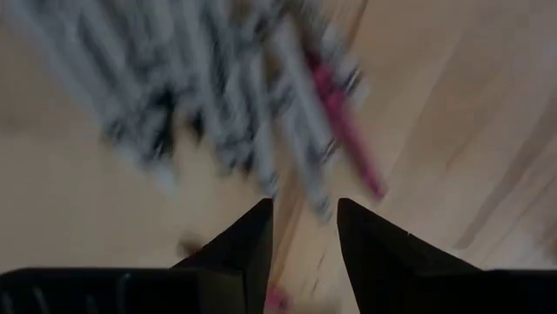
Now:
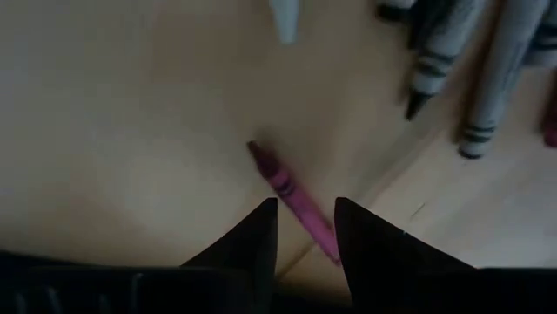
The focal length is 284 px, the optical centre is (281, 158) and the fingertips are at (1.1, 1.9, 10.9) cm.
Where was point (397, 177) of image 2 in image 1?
[291, 240]
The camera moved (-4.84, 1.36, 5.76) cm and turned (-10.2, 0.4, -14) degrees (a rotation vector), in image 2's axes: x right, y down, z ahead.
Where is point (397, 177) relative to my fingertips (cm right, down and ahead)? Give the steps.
In image 1: (291, 240)
Lens distortion: small
Corrected for the turn = (291, 240) rotated by (10.2, -0.4, 14) degrees = (275, 188)
Parallax in x = 275 - 397 = -122 px
Pixels from centre = 275 - 281 = -6 px
Depth = (focal length * move right - pixels from centre * move ahead) / parallax = (284 * (-4.84) - (-6) * 5.76) / (-122) = (-1374.56 - (-34.56)) / (-122) = -1340 / (-122) = 11.0 cm
Right of the camera = (x - centre x) * depth / focal length = (397 - 281) * 11.0 / 284 = 4.5 cm
Down from the camera = (y - centre y) * depth / focal length = (177 - 158) * 11.0 / 284 = 0.7 cm
From the fingertips = (right, down, depth) - fingertips = (4.5, 0.7, 11.0) - (1.1, 1.9, 10.9) = (3.4, -1.2, 0.1) cm
Between the fingers? maybe
